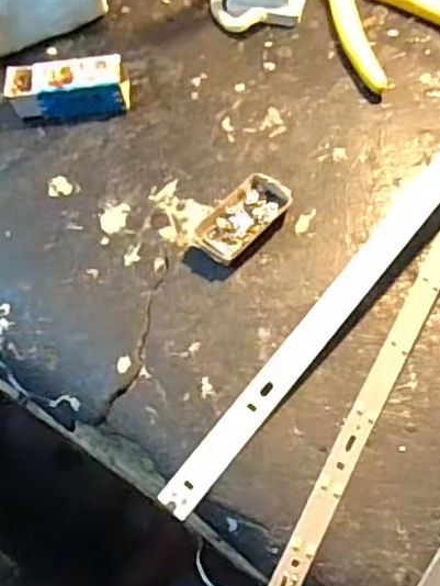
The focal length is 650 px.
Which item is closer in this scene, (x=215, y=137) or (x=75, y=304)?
(x=75, y=304)

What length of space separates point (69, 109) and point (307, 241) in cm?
15.2

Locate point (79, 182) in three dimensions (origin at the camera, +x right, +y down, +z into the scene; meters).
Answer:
(-0.071, -0.057, 0.351)

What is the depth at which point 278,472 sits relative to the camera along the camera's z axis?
27.3 centimetres

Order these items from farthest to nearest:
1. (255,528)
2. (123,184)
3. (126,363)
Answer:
(123,184) > (126,363) > (255,528)

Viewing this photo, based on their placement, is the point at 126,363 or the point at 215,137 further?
the point at 215,137

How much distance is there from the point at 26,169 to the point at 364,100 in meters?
0.19

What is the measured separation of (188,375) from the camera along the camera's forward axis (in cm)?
29.4

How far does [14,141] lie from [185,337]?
0.16 meters

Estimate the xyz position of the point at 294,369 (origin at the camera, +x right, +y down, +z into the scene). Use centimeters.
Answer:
(3.4, 3.4, 28.4)

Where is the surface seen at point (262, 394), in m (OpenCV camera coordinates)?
(0.020, 0.044, 0.281)

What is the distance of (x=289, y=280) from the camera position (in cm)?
30.9

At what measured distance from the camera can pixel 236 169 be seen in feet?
1.12

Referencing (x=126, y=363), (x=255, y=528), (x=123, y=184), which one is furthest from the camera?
(x=123, y=184)

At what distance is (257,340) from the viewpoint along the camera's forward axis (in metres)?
0.30

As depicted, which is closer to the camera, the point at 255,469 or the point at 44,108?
the point at 255,469

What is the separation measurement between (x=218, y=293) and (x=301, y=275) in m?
0.04

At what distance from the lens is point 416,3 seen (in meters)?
0.38

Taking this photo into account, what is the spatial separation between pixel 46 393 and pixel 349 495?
0.14 meters

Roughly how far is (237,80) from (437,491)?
9.70 inches

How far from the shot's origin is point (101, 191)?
34.7cm

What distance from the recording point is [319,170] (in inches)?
13.20

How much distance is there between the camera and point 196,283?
0.31 meters
